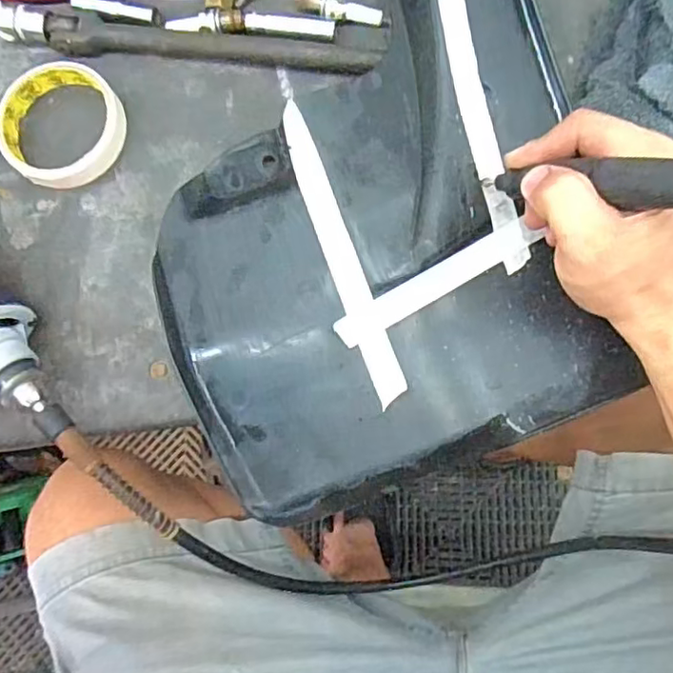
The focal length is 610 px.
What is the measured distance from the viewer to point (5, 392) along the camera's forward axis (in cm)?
36.8

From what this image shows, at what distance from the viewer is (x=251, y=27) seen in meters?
0.429

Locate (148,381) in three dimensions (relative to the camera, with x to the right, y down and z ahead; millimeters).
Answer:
(-125, 30, 407)

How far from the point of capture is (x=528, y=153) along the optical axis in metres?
0.338

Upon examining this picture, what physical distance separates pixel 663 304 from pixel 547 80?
17.9cm

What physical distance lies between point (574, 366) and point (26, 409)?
340 mm

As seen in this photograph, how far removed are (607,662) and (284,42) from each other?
0.472 m

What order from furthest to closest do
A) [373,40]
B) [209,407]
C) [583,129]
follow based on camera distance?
[373,40], [209,407], [583,129]

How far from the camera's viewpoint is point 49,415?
0.374 meters

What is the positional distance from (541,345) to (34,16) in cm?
42.5

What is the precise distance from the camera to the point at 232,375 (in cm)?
36.7

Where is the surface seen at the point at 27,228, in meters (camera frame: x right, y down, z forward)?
(-0.221, -0.077, 0.433)

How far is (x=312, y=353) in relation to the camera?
373 mm

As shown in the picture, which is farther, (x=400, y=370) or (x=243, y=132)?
(x=243, y=132)

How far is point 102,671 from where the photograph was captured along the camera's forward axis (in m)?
0.428

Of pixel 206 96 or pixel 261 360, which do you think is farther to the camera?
pixel 206 96

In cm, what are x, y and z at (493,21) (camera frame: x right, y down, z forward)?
(10.1, -20.2, 38.5)

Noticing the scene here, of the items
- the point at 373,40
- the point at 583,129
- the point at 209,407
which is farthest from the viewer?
the point at 373,40

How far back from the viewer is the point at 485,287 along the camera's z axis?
1.264 ft

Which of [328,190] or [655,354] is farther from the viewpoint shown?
[328,190]

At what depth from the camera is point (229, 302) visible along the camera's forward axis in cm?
37.3

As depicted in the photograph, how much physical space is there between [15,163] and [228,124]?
0.152 metres

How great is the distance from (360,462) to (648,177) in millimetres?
217
